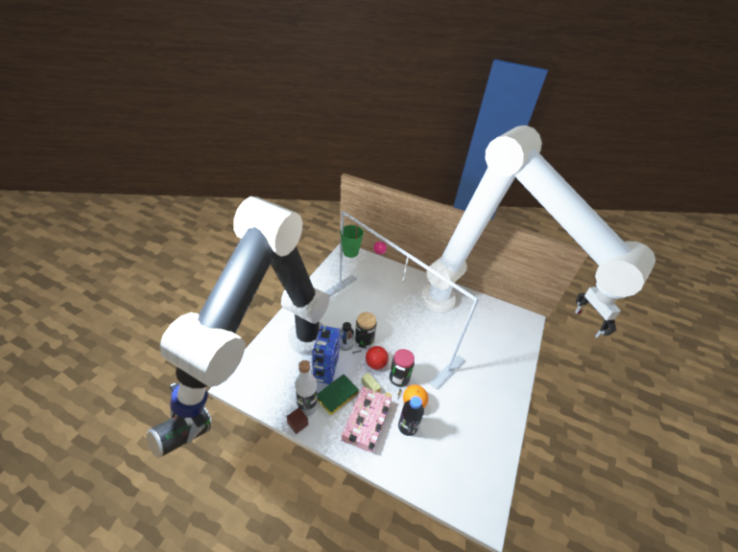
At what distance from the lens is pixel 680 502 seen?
6.249ft

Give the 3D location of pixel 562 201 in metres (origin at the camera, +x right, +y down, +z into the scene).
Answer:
(0.489, -0.187, 0.973)

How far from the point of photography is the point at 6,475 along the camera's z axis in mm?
1744

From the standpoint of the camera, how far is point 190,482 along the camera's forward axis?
178.8 cm

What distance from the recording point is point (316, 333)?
4.181ft

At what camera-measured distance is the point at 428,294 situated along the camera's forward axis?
1492 mm

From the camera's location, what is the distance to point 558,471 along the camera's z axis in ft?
6.46

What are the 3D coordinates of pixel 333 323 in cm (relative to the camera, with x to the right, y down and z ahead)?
(-13.1, 17.6, 139.6)

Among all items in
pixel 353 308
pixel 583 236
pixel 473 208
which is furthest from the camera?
pixel 353 308

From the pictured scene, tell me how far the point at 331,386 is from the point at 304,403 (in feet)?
0.40

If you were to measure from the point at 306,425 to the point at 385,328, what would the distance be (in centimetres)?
45.2

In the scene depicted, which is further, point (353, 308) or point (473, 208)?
point (353, 308)

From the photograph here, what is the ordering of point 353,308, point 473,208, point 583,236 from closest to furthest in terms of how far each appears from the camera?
point 583,236 < point 473,208 < point 353,308

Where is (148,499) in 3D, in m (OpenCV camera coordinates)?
(-1.012, 1.029, 1.722)

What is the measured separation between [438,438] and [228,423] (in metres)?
1.34

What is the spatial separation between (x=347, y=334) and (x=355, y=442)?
33.7 cm

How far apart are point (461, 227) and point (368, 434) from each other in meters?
0.69

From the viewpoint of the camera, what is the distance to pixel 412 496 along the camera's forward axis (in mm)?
998

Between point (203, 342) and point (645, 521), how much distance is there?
7.372ft

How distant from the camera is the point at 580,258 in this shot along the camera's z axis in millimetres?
1297

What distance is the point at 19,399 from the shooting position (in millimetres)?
2009

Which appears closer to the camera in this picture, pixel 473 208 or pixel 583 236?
pixel 583 236
